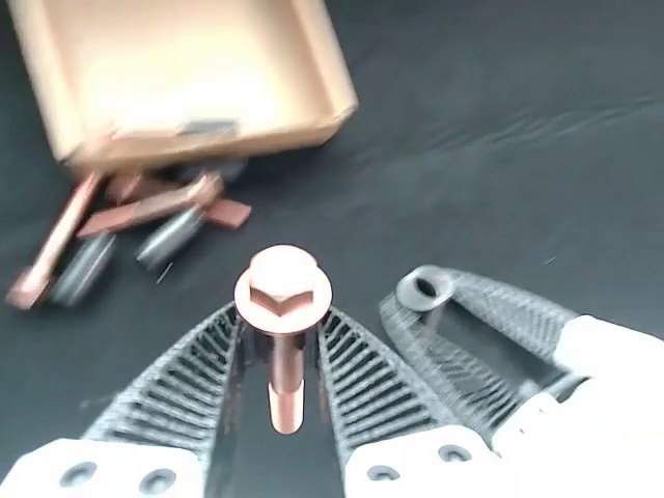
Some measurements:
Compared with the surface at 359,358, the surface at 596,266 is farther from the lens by 27 centimeters.
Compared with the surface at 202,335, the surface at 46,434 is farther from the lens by 12 centimeters.
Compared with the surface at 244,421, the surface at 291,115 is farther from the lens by 4 centimeters.
